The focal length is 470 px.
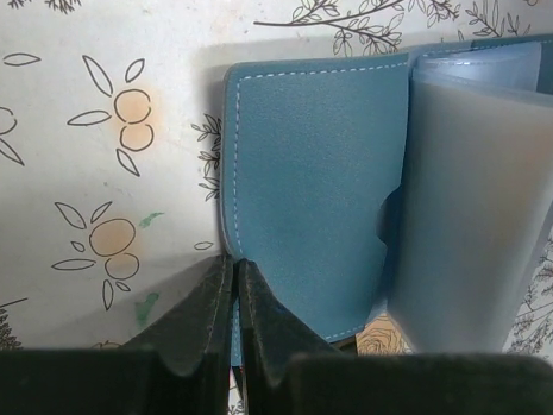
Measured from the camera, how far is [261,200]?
0.461 feet

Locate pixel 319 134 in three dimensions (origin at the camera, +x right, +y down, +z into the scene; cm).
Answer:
(1.2, -2.1, 14.0)

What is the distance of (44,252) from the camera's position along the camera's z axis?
0.391 ft

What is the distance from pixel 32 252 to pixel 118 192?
0.027 metres

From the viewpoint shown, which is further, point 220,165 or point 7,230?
point 220,165

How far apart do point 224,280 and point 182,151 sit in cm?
3.8

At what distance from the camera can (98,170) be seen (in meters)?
0.119

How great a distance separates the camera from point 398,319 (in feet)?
0.620

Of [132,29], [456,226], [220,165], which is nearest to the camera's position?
[132,29]

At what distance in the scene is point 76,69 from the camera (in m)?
0.108

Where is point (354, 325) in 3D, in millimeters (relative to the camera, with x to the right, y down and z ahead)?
(30, 46, 184)

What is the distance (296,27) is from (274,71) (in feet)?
0.059

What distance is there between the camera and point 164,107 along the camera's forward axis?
4.82 inches

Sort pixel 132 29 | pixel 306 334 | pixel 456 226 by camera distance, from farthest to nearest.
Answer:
pixel 456 226 → pixel 132 29 → pixel 306 334

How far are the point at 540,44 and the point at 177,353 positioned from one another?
0.180m

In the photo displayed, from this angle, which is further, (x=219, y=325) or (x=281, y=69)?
(x=281, y=69)

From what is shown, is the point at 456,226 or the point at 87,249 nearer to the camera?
the point at 87,249

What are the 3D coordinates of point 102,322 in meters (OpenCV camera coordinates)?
(-0.052, 0.034, 0.135)

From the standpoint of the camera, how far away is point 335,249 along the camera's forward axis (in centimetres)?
16.2

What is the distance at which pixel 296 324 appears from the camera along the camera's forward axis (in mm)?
92

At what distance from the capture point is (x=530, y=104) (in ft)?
0.406

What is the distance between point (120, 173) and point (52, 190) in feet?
0.058

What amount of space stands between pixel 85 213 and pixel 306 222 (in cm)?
6.8
